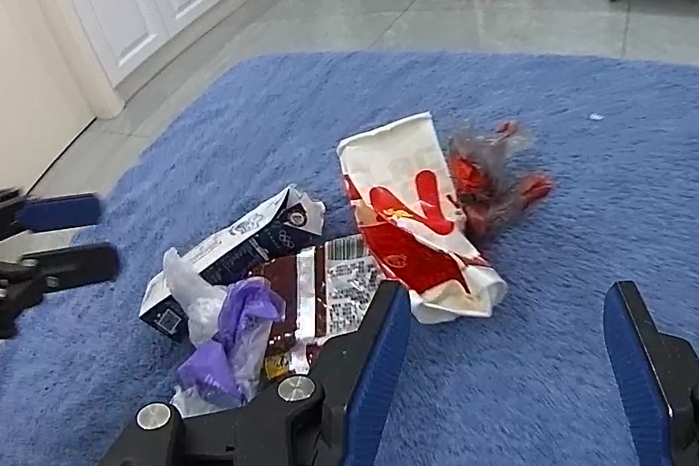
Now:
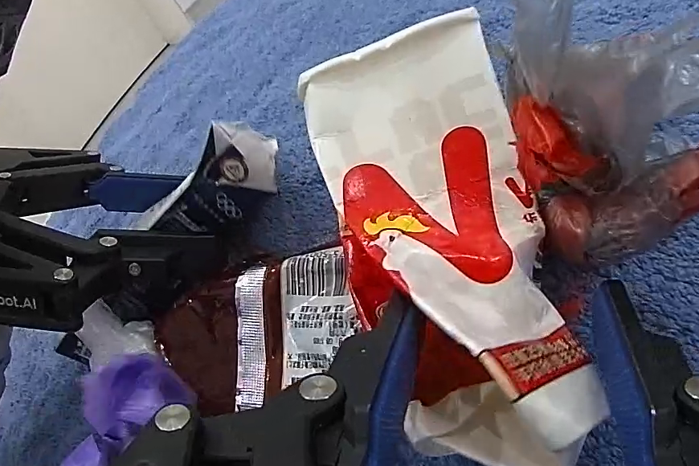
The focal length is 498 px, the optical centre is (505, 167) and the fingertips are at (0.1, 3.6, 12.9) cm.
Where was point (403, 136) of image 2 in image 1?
[395, 174]
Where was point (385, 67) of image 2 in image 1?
[385, 140]
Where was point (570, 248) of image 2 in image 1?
[475, 223]
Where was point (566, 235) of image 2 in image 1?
[476, 221]
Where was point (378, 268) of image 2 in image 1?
[388, 244]
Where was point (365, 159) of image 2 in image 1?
[378, 184]
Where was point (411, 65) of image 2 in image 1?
[398, 140]
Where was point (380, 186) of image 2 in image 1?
[387, 198]
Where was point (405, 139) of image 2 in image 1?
[396, 175]
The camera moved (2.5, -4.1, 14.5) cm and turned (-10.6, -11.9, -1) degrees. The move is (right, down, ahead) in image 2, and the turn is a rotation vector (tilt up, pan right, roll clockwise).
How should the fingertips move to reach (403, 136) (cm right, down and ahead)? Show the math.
Match in image 1: (395, 174)
Lens distortion: small
With the camera's turn undone = (395, 174) rotated by (10.6, 11.9, 1) degrees = (500, 81)
Shift in x = 500 − 403 = 97 px
Pixels from centre = 500 − 505 = -5 px
Depth = (focal length × move right − pixels from centre × move ahead) ÷ shift = (498 × 2.5 − (-5) × 14.5) ÷ 97 = (1245 − (-72.5)) ÷ 97 = 1317.5 ÷ 97 = 13.6 cm
Right of the camera = (x − centre x) × depth ÷ focal length = (403 − 505) × 13.6 ÷ 498 = -2.8 cm
Down from the camera = (y − centre y) × depth ÷ focal length = (136 − 167) × 13.6 ÷ 498 = -0.8 cm
From the fingertips = (right, down, depth) − fingertips = (-2.8, -0.8, 13.6) − (0.1, 3.6, 12.9) = (-2.9, -4.4, 0.7) cm
Between the fingers? no
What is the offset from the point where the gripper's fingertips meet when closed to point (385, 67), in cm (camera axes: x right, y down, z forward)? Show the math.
Match in image 1: (385, 140)
Lens distortion: small
With the camera's turn undone = (385, 140) rotated by (10.6, 11.9, 1) degrees = (490, 46)
Shift in x = 490 − 385 = 105 px
Pixels from centre = 490 − 505 = -15 px
Depth = (focal length × move right − pixels from centre × move ahead) ÷ shift = (498 × 2.5 − (-15) × 14.5) ÷ 105 = (1245 − (-217.5)) ÷ 105 = 1462.5 ÷ 105 = 13.9 cm
Right of the camera ≈ -3.5 cm
Down from the camera ≈ -2.9 cm
From the fingertips = (right, down, depth) − fingertips = (-3.5, -2.9, 13.9) − (0.1, 3.6, 12.9) = (-3.6, -6.5, 1.0) cm
Between the fingers? no
